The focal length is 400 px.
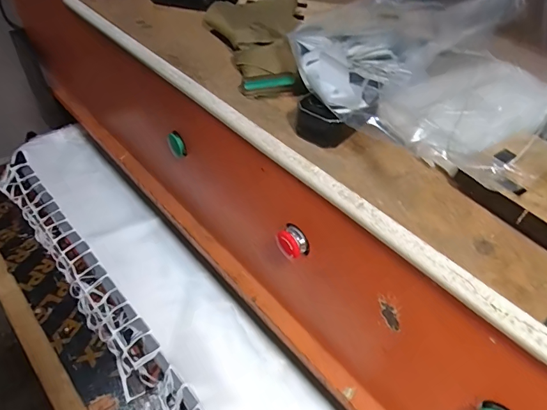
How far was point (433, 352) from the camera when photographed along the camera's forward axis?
402mm

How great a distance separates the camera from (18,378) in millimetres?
1555

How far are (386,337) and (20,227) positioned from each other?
76.0cm

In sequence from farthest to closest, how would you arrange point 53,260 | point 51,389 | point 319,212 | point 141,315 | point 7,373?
point 7,373, point 53,260, point 141,315, point 51,389, point 319,212

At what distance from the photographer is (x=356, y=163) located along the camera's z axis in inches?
16.75

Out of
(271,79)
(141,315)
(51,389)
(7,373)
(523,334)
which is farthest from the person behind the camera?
(7,373)

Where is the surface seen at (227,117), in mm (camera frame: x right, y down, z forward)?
(-53, -102, 468)

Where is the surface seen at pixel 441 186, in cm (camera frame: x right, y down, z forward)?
(17.0, -1.8, 40.8)

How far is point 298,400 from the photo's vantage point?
60.5cm

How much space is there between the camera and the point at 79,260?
2.467 ft

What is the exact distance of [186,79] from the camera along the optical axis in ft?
1.708

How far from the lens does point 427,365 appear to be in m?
0.410

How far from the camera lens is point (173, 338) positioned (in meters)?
0.651

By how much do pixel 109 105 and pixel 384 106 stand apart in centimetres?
74.6

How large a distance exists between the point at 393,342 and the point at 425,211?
0.151 metres

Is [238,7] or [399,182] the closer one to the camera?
[399,182]

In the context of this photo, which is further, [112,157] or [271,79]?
[112,157]

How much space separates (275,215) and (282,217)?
2.0 cm

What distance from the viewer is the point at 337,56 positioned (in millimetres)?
451

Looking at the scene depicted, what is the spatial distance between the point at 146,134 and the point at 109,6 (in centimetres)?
36.3

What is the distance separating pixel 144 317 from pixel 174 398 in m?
0.145

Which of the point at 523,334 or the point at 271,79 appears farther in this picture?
the point at 271,79

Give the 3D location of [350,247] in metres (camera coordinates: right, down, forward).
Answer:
(0.081, 0.045, 0.422)
